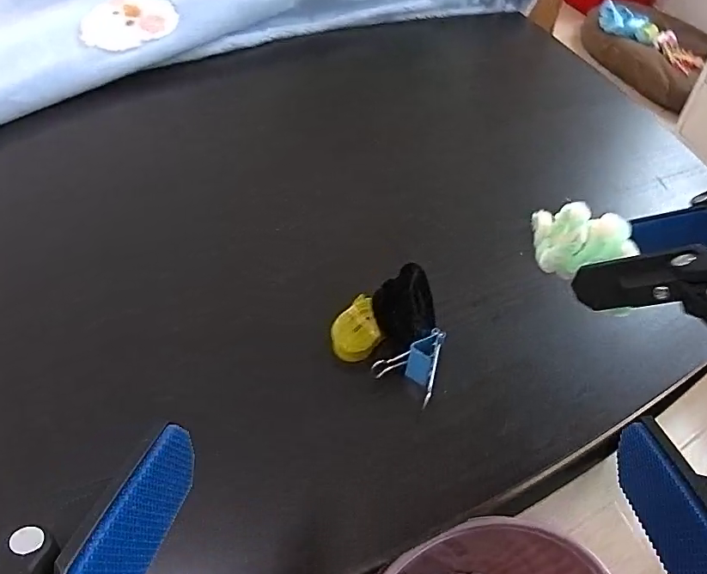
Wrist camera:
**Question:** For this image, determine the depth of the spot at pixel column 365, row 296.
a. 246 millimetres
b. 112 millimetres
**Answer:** a

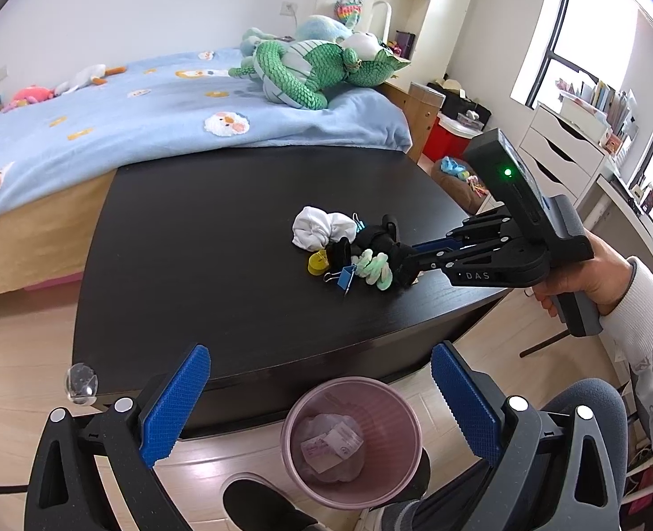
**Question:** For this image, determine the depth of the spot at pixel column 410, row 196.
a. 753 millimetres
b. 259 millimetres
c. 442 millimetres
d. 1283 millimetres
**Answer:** c

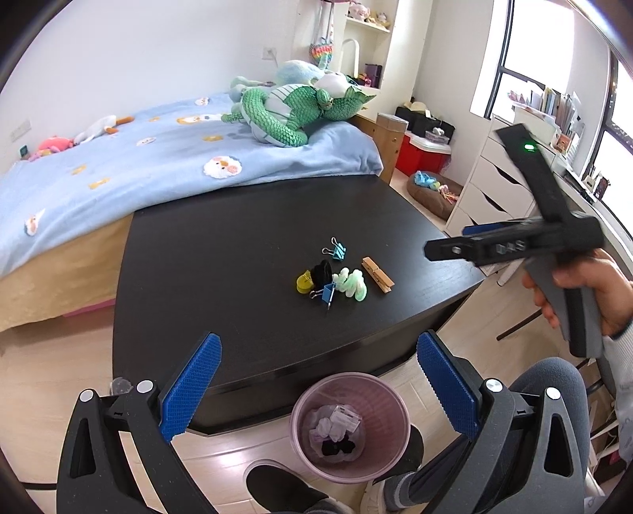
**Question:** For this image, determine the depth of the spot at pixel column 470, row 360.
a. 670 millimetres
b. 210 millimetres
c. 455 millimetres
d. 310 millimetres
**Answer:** a

